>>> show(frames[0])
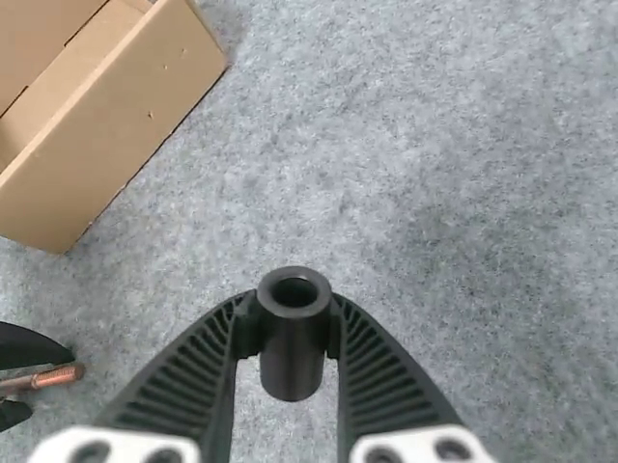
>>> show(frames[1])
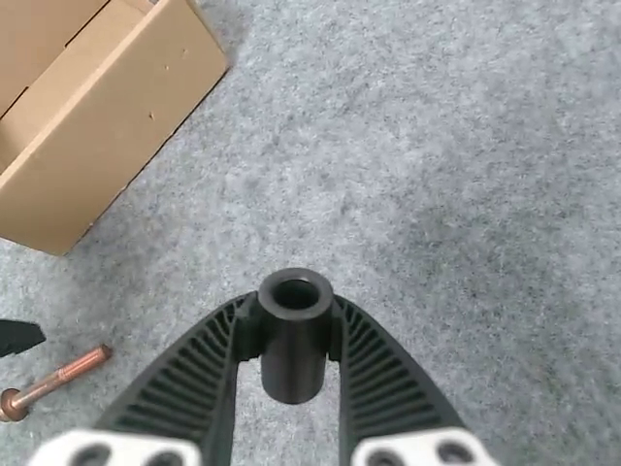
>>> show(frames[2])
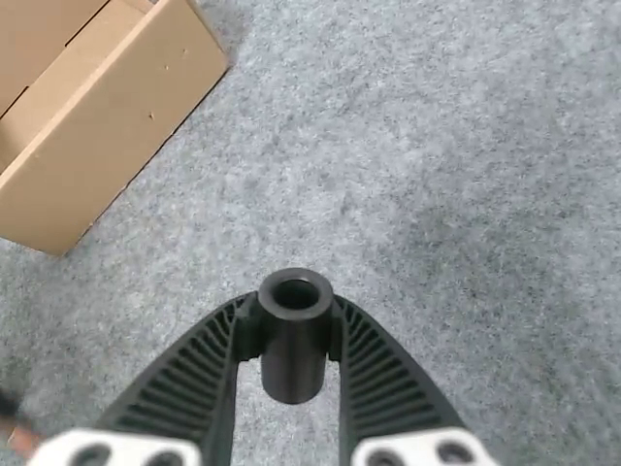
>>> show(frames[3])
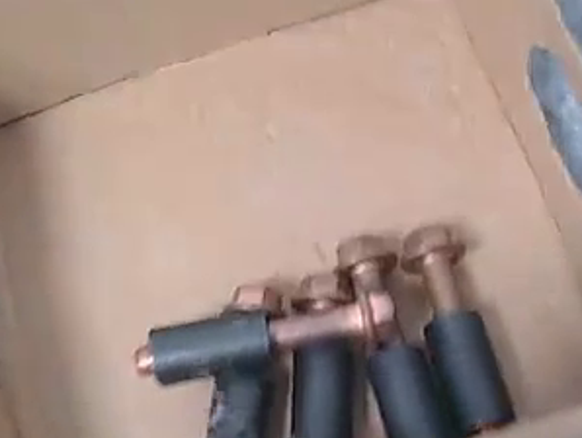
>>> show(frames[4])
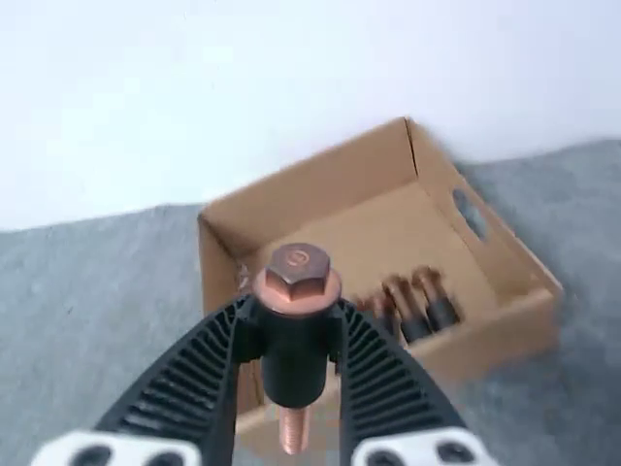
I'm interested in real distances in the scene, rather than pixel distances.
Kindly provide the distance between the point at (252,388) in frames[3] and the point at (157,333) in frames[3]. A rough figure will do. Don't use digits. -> three centimetres
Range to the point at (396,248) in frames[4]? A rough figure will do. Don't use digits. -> thirty-six centimetres
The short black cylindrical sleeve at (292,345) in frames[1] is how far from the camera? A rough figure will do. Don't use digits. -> eleven centimetres
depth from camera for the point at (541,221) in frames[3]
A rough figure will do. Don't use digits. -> twenty-eight centimetres
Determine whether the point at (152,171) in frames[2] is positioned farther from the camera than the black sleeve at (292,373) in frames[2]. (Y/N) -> Y
